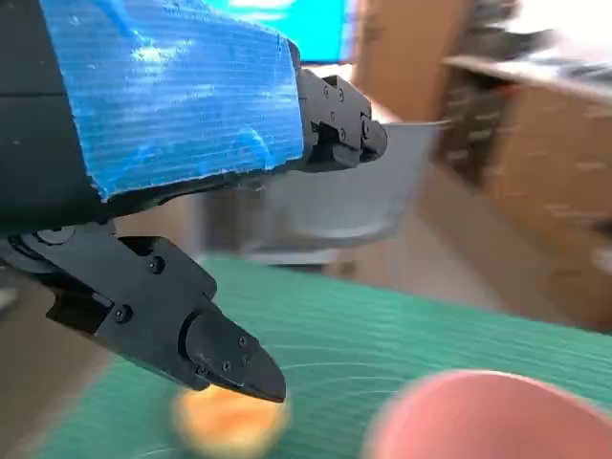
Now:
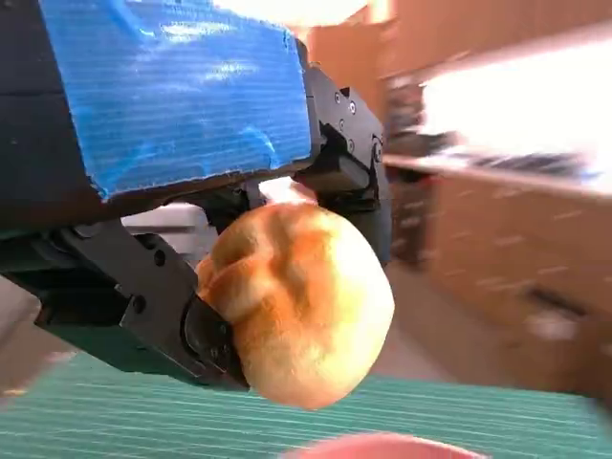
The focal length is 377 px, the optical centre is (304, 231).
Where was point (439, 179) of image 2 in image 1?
[521, 89]
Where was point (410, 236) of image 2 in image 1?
[475, 150]
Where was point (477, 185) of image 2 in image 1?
[567, 99]
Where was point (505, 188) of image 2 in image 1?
[600, 107]
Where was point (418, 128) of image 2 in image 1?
[506, 24]
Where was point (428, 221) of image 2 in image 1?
[499, 136]
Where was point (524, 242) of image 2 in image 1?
[608, 169]
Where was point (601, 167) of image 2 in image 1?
out of view
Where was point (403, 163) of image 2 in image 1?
[479, 67]
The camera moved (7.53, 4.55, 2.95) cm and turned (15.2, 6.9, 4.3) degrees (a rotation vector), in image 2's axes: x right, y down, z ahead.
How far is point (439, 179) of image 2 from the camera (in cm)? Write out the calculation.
In image 1: (521, 89)
Lens distortion: small
Without the rotation = (521, 89) rotated by (-15.2, -6.9, -4.3) degrees = (447, 188)
Disparity in y = 188 - 179 = 9 px, too small to triangulate
Depth by eye ≈ 248.5 cm
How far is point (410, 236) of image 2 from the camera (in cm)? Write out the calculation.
In image 1: (475, 150)
Lens distortion: small
Without the rotation = (475, 150) rotated by (-15.2, -6.9, -4.3) degrees = (417, 243)
Disparity in x = 417 - 410 = 7 px, too small to triangulate
Depth by eye ≈ 275.9 cm
